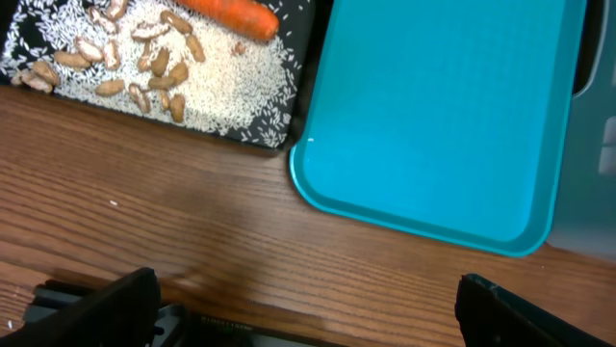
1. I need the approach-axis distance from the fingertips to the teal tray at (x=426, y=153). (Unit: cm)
The teal tray at (x=426, y=153): 24.0 centimetres.
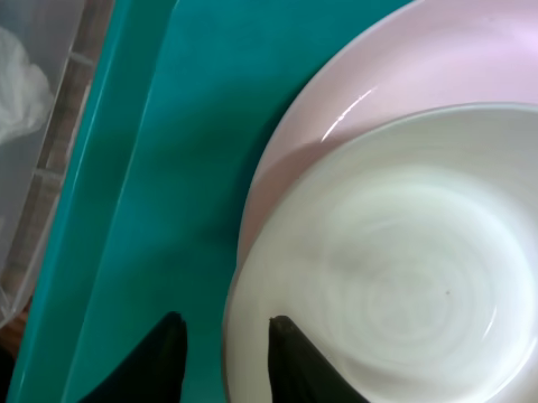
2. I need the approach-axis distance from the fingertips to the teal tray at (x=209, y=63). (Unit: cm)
The teal tray at (x=209, y=63): 7.7 centimetres.
